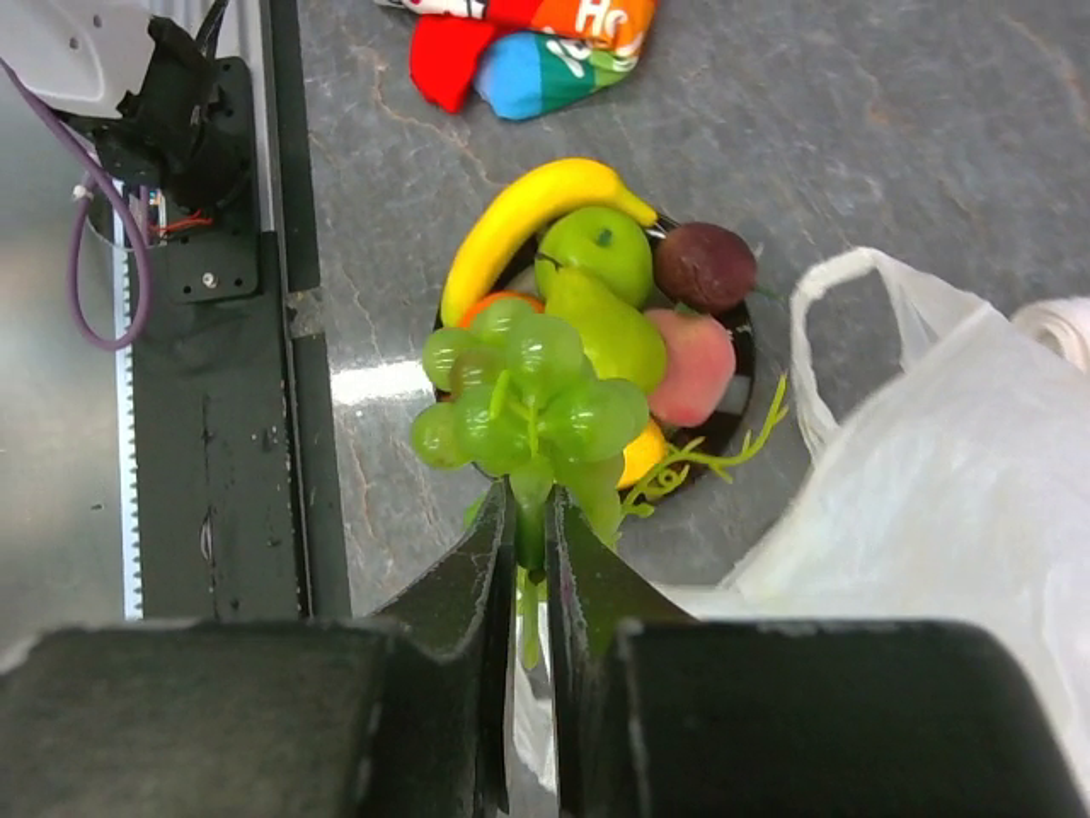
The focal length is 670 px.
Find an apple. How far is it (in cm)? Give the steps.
Location: (600, 242)
Opposite edges: (538, 249), (651, 260)
Apparent size = √((651 - 538)² + (260 - 249)²) = 114 px
Real size ≈ 7.3 cm
Depth = focal length × real size / apparent size = 670 × 7.3 / 114 = 42.9 cm
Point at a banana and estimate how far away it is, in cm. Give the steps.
Location: (562, 186)
Opposite edges: (451, 269), (622, 182)
Apparent size = √((622 - 451)² + (269 - 182)²) = 192 px
Real size ≈ 13.1 cm
Depth = focal length × real size / apparent size = 670 × 13.1 / 192 = 45.7 cm
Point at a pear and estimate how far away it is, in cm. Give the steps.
Location: (622, 341)
Opposite edges: (550, 290), (662, 377)
Apparent size = √((662 - 550)² + (377 - 290)²) = 142 px
Real size ≈ 8.2 cm
Depth = focal length × real size / apparent size = 670 × 8.2 / 142 = 38.7 cm
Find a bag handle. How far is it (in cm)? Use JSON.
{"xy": [932, 307], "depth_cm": 36.7}
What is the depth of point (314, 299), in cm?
51.1
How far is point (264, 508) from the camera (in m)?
0.480
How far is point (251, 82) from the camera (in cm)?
53.0
